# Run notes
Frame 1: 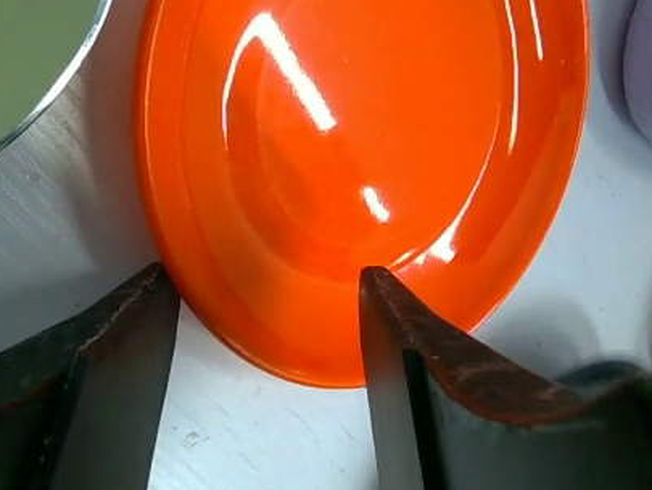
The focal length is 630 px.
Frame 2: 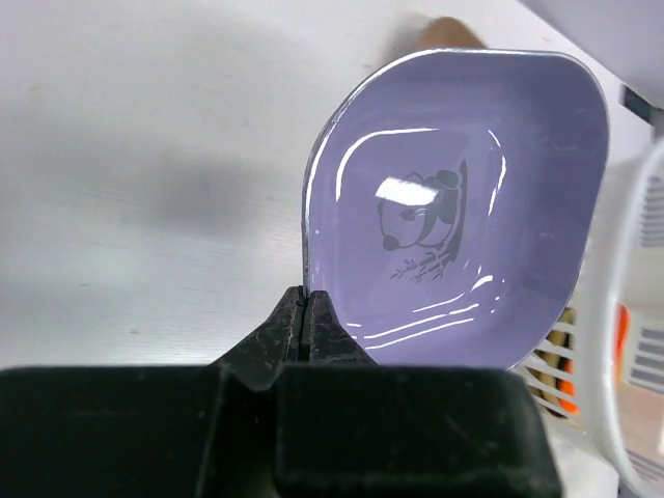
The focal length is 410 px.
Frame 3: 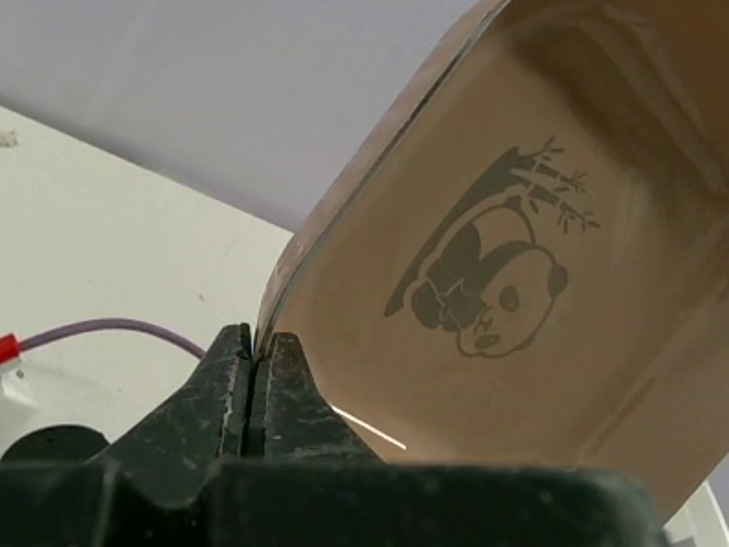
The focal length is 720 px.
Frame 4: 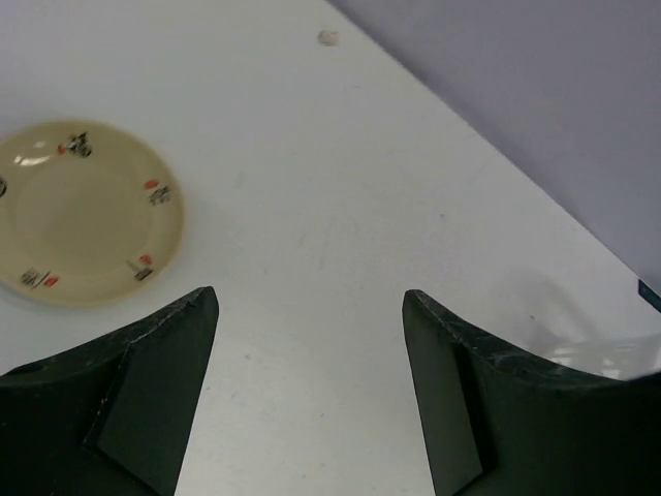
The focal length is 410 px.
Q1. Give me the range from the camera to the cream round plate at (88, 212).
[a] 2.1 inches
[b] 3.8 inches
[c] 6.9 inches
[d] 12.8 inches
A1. [d]

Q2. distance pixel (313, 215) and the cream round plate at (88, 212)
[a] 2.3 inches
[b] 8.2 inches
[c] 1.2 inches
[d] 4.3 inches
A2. [b]

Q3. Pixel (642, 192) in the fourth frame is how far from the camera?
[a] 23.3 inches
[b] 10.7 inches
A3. [a]

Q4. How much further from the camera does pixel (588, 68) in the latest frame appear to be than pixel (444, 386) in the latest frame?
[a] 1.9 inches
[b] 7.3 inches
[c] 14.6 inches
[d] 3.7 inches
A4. [c]

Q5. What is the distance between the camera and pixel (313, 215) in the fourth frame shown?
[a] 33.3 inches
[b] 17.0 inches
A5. [b]

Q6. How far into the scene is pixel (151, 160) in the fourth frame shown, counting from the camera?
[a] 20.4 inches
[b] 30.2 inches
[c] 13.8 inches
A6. [c]

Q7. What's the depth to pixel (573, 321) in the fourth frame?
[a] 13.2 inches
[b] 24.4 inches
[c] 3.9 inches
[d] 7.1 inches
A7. [b]

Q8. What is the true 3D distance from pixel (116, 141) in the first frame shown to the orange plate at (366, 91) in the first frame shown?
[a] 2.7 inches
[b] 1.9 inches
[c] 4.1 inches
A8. [a]

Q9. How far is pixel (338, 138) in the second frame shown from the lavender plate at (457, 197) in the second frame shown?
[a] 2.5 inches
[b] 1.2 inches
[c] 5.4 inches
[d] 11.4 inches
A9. [a]

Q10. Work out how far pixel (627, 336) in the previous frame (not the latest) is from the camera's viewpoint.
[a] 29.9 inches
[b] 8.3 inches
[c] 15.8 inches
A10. [b]

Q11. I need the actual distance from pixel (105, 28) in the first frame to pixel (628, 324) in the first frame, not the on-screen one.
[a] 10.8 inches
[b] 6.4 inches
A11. [a]

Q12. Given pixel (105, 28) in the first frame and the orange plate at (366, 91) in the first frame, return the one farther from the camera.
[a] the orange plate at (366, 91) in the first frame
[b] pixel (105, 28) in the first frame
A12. [a]

